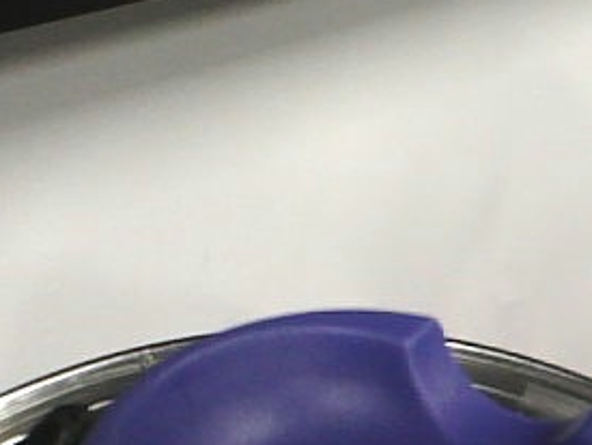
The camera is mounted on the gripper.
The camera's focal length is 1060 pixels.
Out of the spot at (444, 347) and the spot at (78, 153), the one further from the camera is the spot at (78, 153).
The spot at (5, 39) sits 12 inches from the camera.
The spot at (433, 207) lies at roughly 18 inches from the camera.
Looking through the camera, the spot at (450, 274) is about 19 inches away.
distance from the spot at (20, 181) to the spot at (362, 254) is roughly 6 inches
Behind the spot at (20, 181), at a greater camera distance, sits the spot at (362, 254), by 4 inches.
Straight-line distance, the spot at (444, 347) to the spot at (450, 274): 14 inches.
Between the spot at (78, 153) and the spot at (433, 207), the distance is 7 inches.
